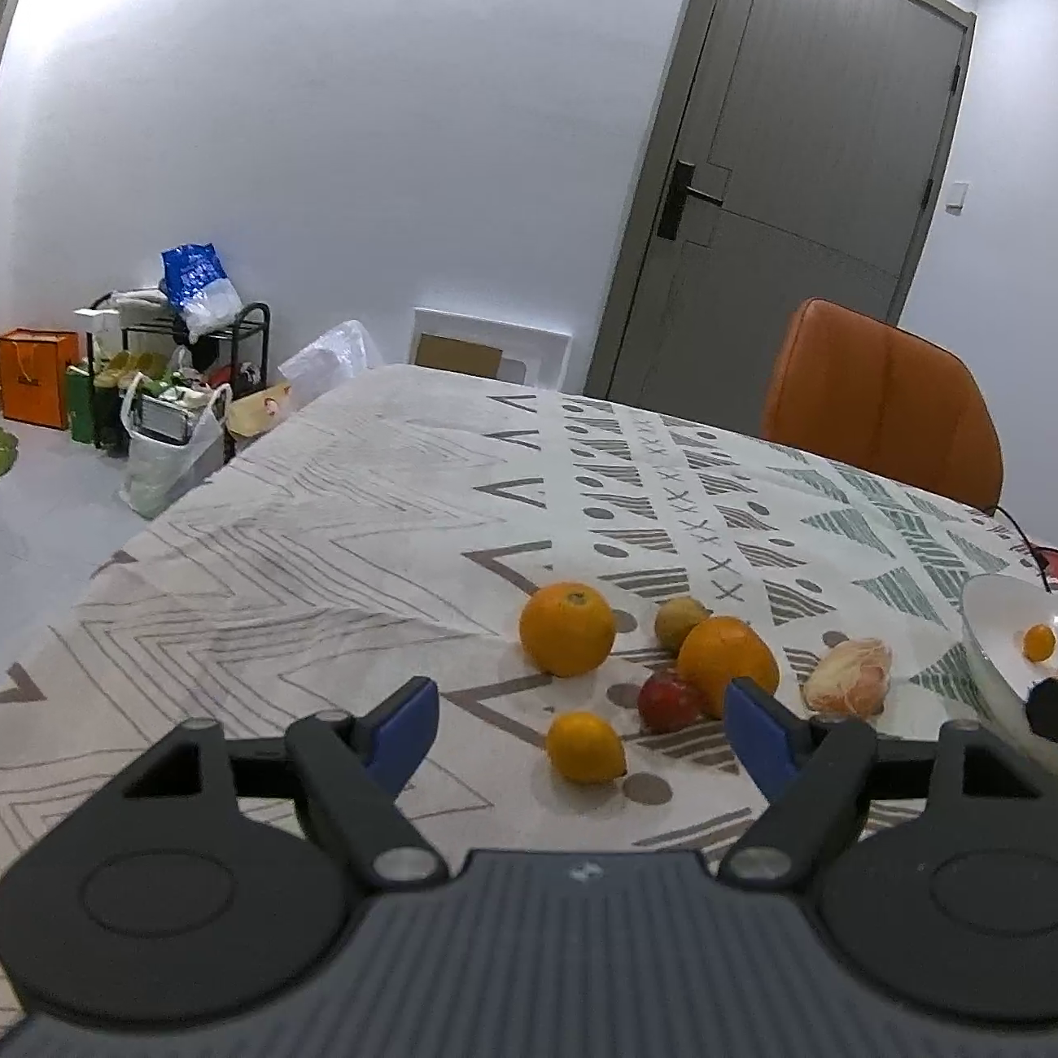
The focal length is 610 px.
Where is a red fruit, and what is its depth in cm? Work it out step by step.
Pixel: (670, 705)
Opposite edges: (660, 670), (675, 731)
Size in the image = √((675 - 660)² + (731 - 670)²) = 63 px
Real size ≈ 2.4 cm
Distance from the camera = focal length × real size / size in the image = 610 × 2.4 / 63 = 23.2 cm
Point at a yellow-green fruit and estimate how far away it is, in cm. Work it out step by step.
Pixel: (680, 623)
Opposite edges: (657, 642), (694, 599)
Size in the image = √((694 - 657)² + (642 - 599)²) = 57 px
Real size ≈ 2.5 cm
Distance from the camera = focal length × real size / size in the image = 610 × 2.5 / 57 = 26.8 cm
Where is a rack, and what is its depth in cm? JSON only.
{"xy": [176, 367], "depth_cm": 148.3}
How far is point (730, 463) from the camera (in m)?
0.484
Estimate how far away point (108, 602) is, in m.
0.194
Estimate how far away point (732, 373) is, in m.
1.742
